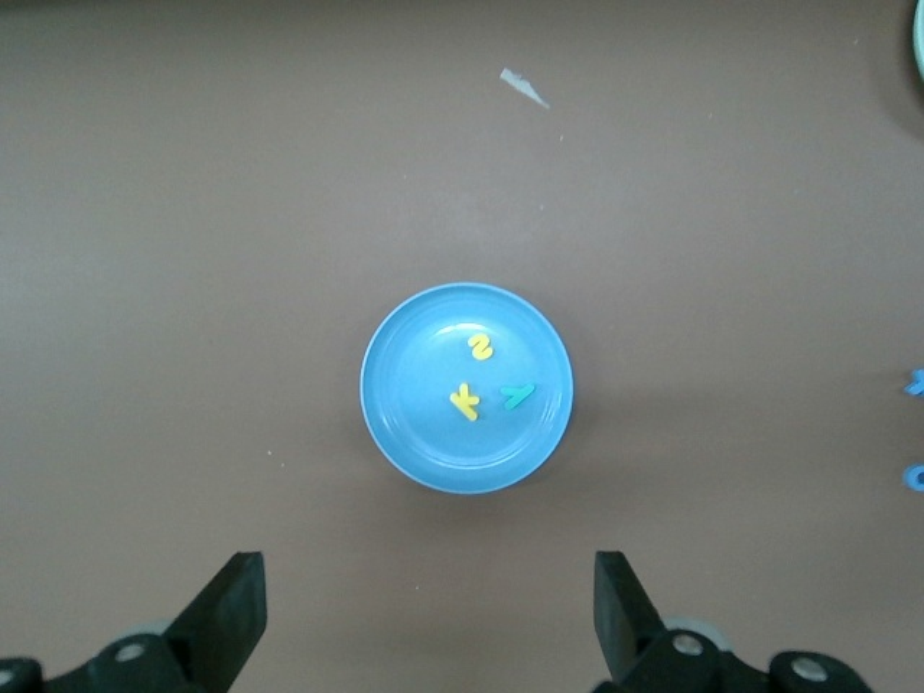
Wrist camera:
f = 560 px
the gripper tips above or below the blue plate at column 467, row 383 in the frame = below
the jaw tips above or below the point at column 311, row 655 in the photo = above
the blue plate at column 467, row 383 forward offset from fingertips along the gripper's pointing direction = 371 millimetres
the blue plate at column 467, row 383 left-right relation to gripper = right
